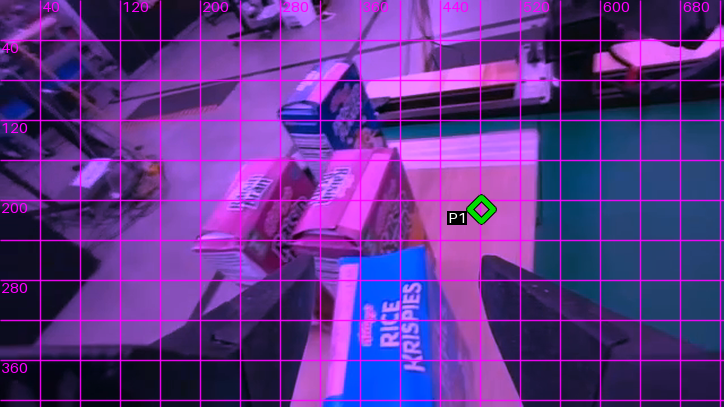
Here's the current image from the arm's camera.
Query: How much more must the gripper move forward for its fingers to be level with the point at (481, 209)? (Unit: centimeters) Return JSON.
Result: {"answer_cm": 19.5}
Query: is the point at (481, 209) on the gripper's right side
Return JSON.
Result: {"answer": true}
